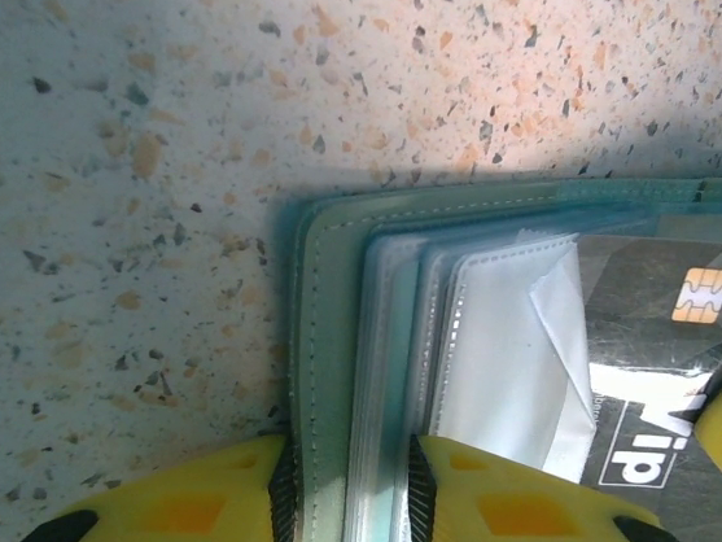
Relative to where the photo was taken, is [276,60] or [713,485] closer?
[276,60]

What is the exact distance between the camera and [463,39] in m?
0.082

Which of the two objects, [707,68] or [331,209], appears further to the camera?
[707,68]

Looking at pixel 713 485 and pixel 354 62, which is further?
pixel 713 485

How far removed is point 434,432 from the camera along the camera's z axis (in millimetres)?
89

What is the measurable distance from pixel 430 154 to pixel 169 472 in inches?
2.55

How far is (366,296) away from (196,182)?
0.101 ft

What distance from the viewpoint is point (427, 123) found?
3.31 inches

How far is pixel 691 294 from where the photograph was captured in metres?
0.096

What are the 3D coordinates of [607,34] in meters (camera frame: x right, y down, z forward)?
(0.048, -0.046, 0.098)

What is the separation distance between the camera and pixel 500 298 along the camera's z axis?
0.282 feet

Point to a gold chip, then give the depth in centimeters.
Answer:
(703, 296), 9.6 centimeters

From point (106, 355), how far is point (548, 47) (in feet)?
0.295

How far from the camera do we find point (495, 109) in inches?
3.56

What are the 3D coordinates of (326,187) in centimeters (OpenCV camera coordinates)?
(-0.5, -1.3, 7.8)

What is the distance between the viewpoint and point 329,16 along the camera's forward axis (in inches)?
2.74

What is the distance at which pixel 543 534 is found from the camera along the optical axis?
60 mm

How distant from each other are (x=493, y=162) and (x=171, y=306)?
6.2 centimetres
